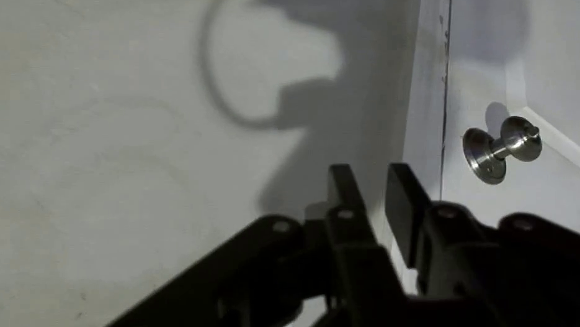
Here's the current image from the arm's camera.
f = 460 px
Q1. The point at (230, 190) and the point at (424, 252): which of them is farther from the lens?
(1) the point at (424, 252) (2) the point at (230, 190)
A1. 2

Q2. How far is the point at (59, 80) from the point at (417, 204)?
(1) 0.157 meters (2) 0.375 meters (3) 0.242 meters
A2. 3

Q3. Depth to the point at (59, 80), please.
(1) 0.619 meters (2) 0.061 meters (3) 0.131 meters (4) 0.285 meters
A3. 4

Q4. What distance is the point at (417, 204) from the camera at?
(1) 0.141 meters (2) 0.273 meters
A4. 1

Q5. The point at (48, 204) — depth?
(1) 0.145 meters (2) 0.259 meters
A5. 2

Q6. Give the 3D distance separating the point at (424, 252) and the point at (48, 204).
(1) 0.108 meters (2) 0.216 meters
A6. 2

Q7. Tell me the distance from the viewpoint to the point at (153, 202).
(1) 0.140 meters (2) 0.286 meters
A7. 2

Q8. So how far is the point at (24, 99) from the point at (230, 190)?
(1) 0.137 meters (2) 0.522 meters (3) 0.070 meters (4) 0.267 meters
A8. 1

